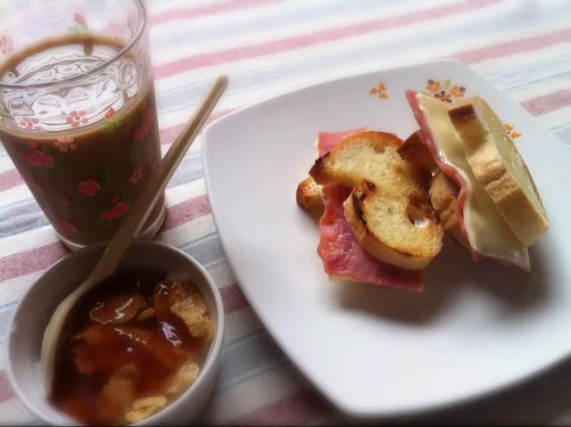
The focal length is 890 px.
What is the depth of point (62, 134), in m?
0.394
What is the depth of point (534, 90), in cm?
56.7
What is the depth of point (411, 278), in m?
0.419
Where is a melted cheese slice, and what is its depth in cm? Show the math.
Location: (476, 195)
Edge pixels: (421, 94), (526, 270)
Apparent span = √((526 − 421)² + (270 − 94)²) = 205 px
Real span ≈ 9.8 cm
Distance = focal length × real span / apparent span = 890 × 9.8 / 205 = 42.5 cm
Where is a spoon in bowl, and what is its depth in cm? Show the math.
Location: (126, 231)
Edge pixels: (43, 383), (225, 76)
Apparent span = √((225 − 43)² + (383 − 76)²) = 357 px
Real span ≈ 16.1 cm
Distance = focal length × real span / apparent span = 890 × 16.1 / 357 = 40.1 cm
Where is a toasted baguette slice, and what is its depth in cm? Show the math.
Location: (500, 169)
Edge pixels: (465, 105), (538, 237)
Apparent span = √((538 − 465)² + (237 − 105)²) = 151 px
Real span ≈ 7.2 cm
Distance = focal length × real span / apparent span = 890 × 7.2 / 151 = 42.4 cm
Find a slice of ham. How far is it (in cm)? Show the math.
Location: (452, 176)
Edge pixels: (406, 91), (492, 260)
Apparent span = √((492 − 406)² + (260 − 91)²) = 190 px
Real span ≈ 9.1 cm
Distance = focal length × real span / apparent span = 890 × 9.1 / 190 = 42.6 cm
